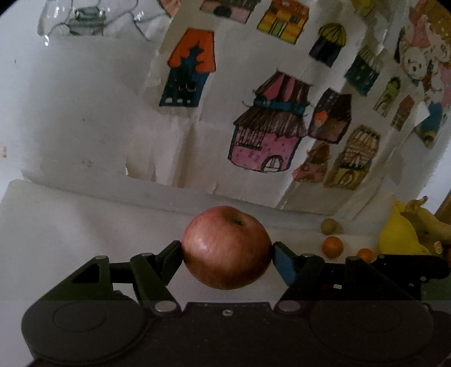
To push the red apple at (227, 251) closer to the orange-ish fruit at (332, 245), which way in the camera image should the gripper shove it, right or left?
Answer:
right
To crop this photo so the red apple at (227, 251) is cut out but the orange-ish fruit at (332, 245) stays in, which side should be trimmed: right or left?
Answer:
left
Held at the same distance in front of a wrist camera, which would block less of the view, the orange-ish fruit at (332, 245) or the red apple at (227, 251)?
Answer:
the orange-ish fruit
